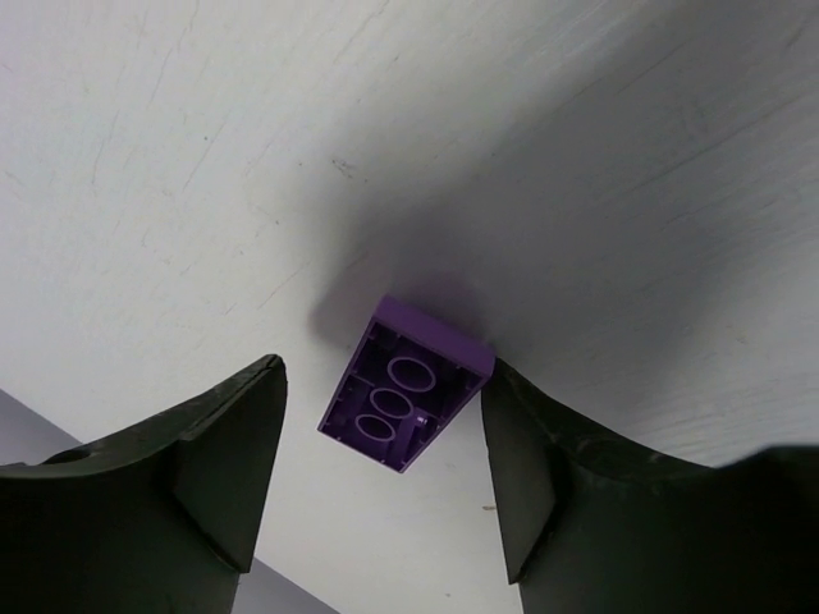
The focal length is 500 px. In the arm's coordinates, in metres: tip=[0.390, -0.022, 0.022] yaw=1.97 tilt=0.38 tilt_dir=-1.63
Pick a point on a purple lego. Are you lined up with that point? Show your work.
Purple lego: pixel (416, 370)
Where the gripper would land: (381, 368)
Gap right in the picture ≈ 0.013 m
Gap up in the picture ≈ 0.013 m
Picture right, in the arm's axes = (cos(yaw), sin(yaw)) = (cos(1.97), sin(1.97)) = (-0.389, 0.921)
Picture up, in the arm's axes = (-sin(yaw), cos(yaw)) = (-0.921, -0.389)
Move = gap right · picture right + gap up · picture up = 0.013 · (-0.389, 0.921) + 0.013 · (-0.921, -0.389) = (-0.017, 0.007) m
New position = tip + move = (0.390, -0.022) + (-0.017, 0.007) = (0.373, -0.015) m
Distance to move = √((-0.017)² + 0.007²) = 0.018 m
Lined up (within 0.02 m)? 0.018 < 0.02, so yes
